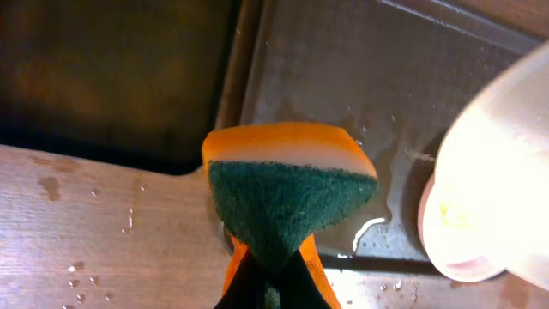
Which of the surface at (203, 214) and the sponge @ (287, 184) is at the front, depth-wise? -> The sponge @ (287, 184).
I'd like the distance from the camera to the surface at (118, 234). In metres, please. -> 0.260 m.
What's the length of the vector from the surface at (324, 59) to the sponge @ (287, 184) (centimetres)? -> 23.2 cm.
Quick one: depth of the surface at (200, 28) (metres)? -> 0.243 m.
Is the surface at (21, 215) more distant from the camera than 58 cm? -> No.
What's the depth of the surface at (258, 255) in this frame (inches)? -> 3.0 in.
